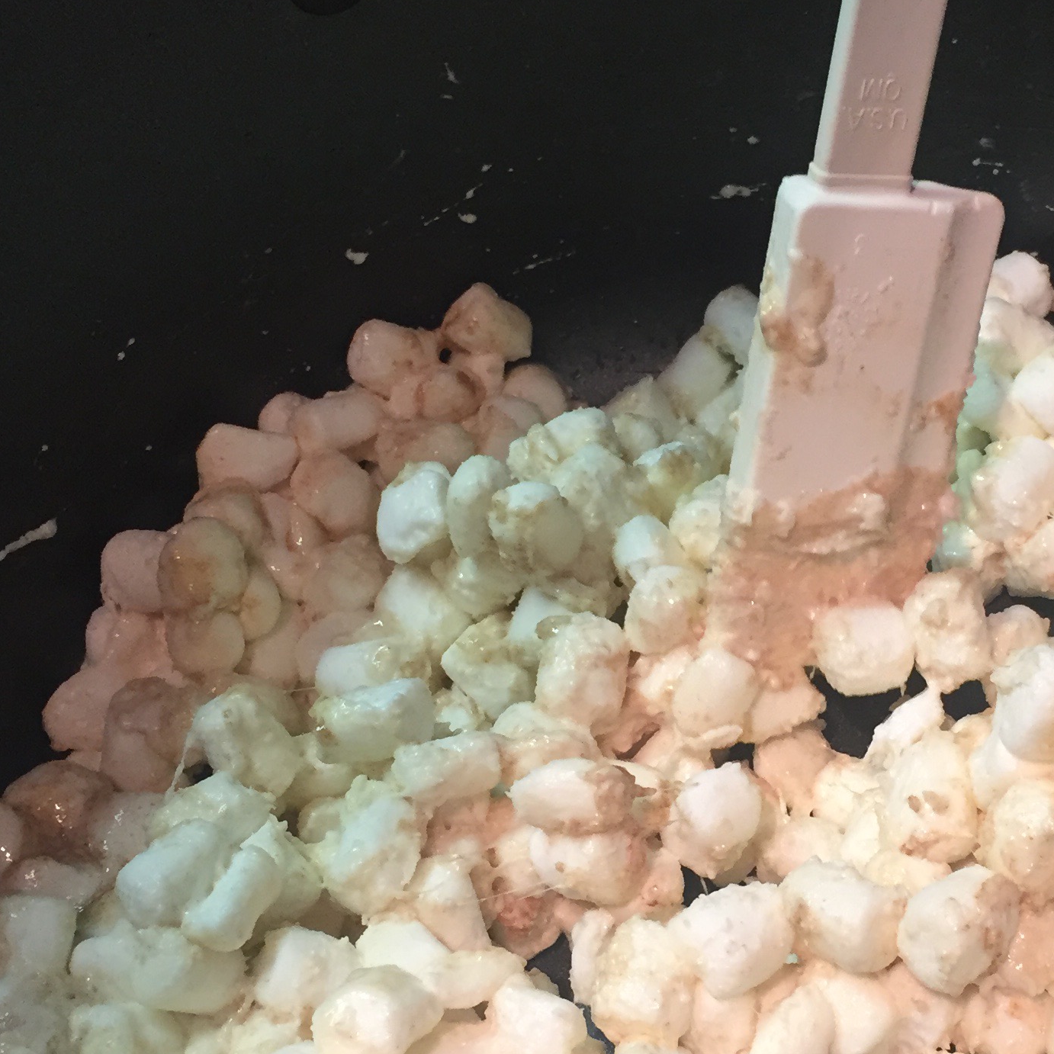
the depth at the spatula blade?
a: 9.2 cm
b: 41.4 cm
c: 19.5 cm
b
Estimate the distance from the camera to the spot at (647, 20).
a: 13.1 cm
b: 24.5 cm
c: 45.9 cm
c
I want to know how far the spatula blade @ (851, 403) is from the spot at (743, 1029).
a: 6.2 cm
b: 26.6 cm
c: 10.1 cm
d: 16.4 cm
c
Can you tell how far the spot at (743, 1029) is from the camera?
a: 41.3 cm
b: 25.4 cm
a
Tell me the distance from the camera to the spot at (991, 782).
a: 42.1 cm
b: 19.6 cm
a
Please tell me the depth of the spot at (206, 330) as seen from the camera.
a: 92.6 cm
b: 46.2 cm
b
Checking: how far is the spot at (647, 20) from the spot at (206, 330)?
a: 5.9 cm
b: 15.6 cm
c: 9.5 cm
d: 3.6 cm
c
